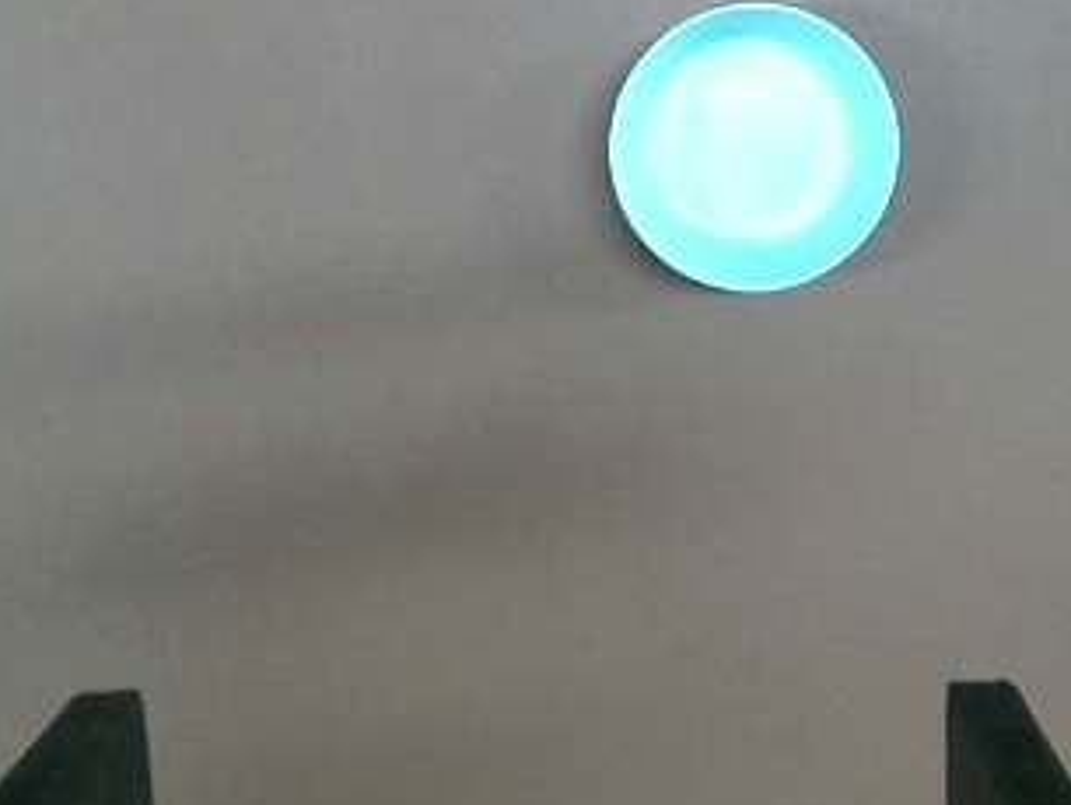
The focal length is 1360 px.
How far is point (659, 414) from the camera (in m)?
0.62
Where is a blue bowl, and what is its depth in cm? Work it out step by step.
Position in the image: (757, 138)
Edge pixels: (610, 148), (897, 148)
Apparent span = 897 − 610 = 287 px
Real span ≈ 12.0 cm
Depth = focal length × real span ÷ apparent span = 1360 × 12.0 ÷ 287 = 56.9 cm
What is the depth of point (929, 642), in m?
0.63
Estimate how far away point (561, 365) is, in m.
0.61
